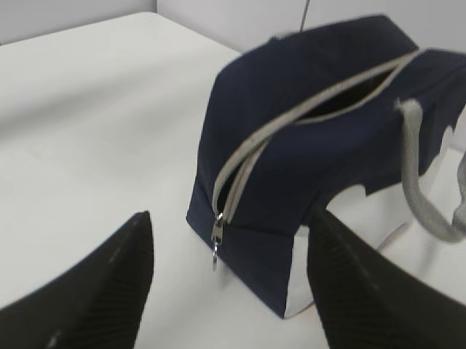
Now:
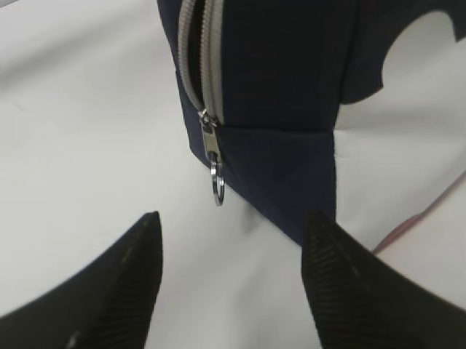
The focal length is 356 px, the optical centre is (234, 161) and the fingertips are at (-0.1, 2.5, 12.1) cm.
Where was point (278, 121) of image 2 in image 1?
[263, 228]
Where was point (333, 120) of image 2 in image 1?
[295, 231]
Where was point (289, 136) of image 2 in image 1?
[268, 236]
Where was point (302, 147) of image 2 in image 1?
[274, 243]
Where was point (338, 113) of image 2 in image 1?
[298, 228]
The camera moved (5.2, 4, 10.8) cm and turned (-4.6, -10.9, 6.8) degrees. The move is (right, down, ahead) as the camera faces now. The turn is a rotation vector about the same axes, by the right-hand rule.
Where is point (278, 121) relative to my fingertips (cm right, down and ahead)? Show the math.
In image 1: (263, 228)
Lens distortion: small
With the camera's turn undone = (263, 228) rotated by (4.6, 10.9, -6.8) degrees = (339, 193)
Disparity in y = 193 - 121 = 72 px
Pixels from centre = 193 - 161 = 32 px
Depth = (focal length · move down - pixels from centre · move ahead) / disparity = (356 · 4 - 32 · 10.8) / 72 = (1424 - 345.6) / 72 = 1078.4 / 72 = 15.0 cm
Right of the camera = (x - centre x) · depth / focal length = (278 - 234) · 15.0 / 356 = 1.9 cm
Down from the camera = (y - centre y) · depth / focal length = (121 - 161) · 15.0 / 356 = -1.7 cm
From the fingertips = (right, down, depth) - fingertips = (1.9, -1.7, 15.0) - (-0.1, 2.5, 12.1) = (2.0, -4.2, 2.9) cm
Is that point where the fingertips would close? no
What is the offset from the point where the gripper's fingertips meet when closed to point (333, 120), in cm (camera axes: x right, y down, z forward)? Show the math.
In image 1: (295, 231)
Lens distortion: small
With the camera's turn undone = (295, 231) rotated by (4.6, 10.9, -6.8) degrees = (373, 193)
Disparity in y = 193 - 120 = 73 px
Pixels from centre = 193 - 161 = 32 px
Depth = (focal length · move down - pixels from centre · move ahead) / disparity = (356 · 4 - 32 · 10.8) / 73 = (1424 - 345.6) / 73 = 1078.4 / 73 = 14.8 cm
Right of the camera = (x - centre x) · depth / focal length = (333 - 234) · 14.8 / 356 = 4.1 cm
Down from the camera = (y - centre y) · depth / focal length = (120 - 161) · 14.8 / 356 = -1.7 cm
From the fingertips = (right, down, depth) - fingertips = (4.1, -1.7, 14.8) - (-0.1, 2.5, 12.1) = (4.2, -4.2, 2.7) cm
Is that point where the fingertips would close? no
